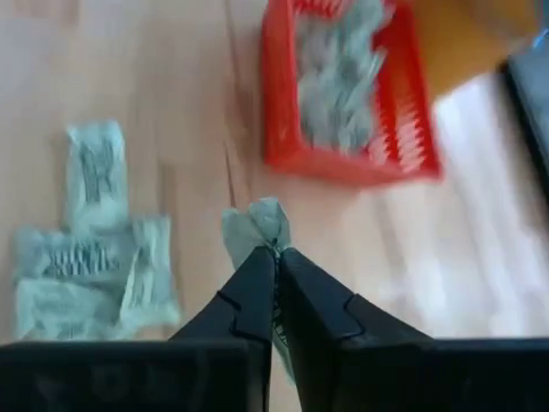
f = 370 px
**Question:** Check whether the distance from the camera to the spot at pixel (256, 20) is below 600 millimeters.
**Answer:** yes

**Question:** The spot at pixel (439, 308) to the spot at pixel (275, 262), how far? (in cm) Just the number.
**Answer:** 23.2

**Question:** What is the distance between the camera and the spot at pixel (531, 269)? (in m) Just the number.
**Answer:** 0.360

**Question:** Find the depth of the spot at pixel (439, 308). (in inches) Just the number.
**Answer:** 11.2

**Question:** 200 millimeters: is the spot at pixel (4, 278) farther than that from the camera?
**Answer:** no

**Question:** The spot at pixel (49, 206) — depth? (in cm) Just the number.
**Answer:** 17.2

